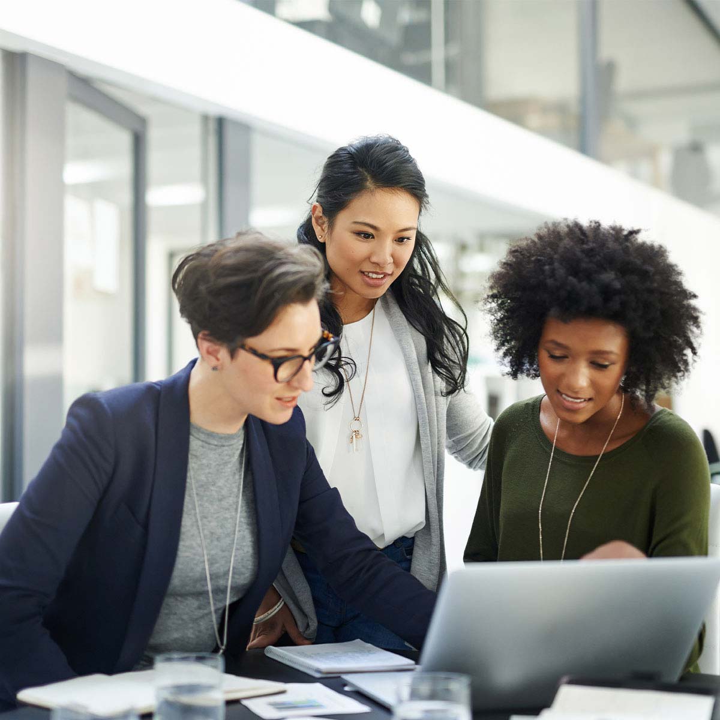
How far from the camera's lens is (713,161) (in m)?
8.01

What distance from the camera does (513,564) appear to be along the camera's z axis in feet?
3.65

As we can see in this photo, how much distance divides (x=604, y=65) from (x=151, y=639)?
6.33 metres

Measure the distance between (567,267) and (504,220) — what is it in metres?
5.28

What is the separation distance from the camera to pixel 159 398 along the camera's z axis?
1569 mm

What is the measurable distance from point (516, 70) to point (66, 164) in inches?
147

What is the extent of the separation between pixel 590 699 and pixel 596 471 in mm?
570

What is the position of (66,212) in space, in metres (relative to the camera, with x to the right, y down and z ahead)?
(-1.21, -0.61, 3.84)

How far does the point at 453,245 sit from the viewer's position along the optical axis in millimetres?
8234

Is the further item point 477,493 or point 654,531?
point 477,493

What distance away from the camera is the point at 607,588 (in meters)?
1.17

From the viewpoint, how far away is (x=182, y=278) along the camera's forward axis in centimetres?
155

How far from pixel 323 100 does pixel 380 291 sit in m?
2.25

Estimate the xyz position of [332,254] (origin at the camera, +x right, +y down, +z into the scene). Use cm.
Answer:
(-6, -22, 195)

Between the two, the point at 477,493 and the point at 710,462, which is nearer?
the point at 710,462

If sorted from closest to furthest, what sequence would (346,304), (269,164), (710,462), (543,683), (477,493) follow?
(543,683) < (346,304) < (710,462) < (477,493) < (269,164)

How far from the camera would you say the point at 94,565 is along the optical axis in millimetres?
1529

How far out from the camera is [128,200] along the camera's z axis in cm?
425

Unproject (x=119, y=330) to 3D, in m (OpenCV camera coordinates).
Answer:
(-1.14, -0.14, 4.45)

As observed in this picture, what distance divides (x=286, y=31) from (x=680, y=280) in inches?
99.5

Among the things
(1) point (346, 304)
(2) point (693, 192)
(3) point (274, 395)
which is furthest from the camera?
(2) point (693, 192)

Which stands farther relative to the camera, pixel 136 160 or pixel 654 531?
pixel 136 160

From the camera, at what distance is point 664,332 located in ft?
5.39
